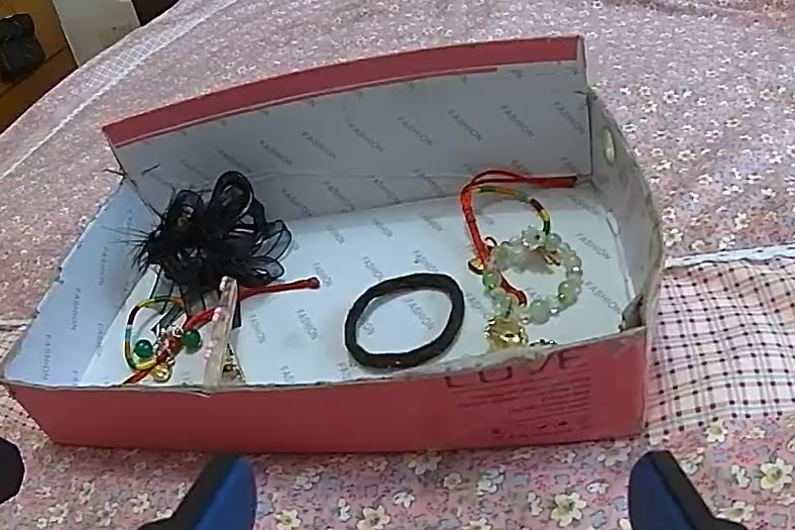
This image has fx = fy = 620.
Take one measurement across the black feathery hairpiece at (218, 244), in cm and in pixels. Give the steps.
True span ≈ 6.5 cm
Edges: (179, 293), (256, 199)
Apparent span = √((256 - 179)² + (293 - 199)²) = 122 px
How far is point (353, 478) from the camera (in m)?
0.216
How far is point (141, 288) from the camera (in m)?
0.337
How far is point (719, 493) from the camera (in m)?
0.174
